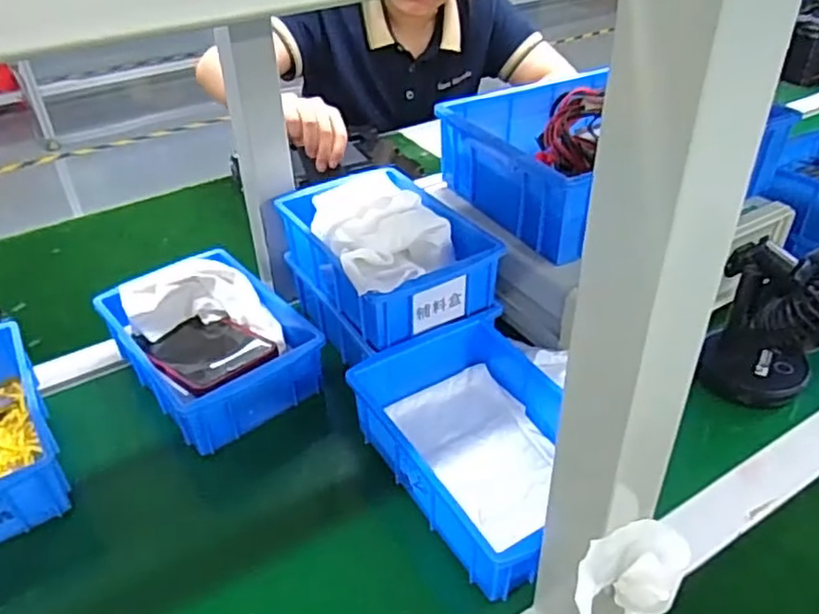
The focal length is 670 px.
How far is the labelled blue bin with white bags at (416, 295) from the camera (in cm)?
61.9
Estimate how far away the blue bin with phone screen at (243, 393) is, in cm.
61.2
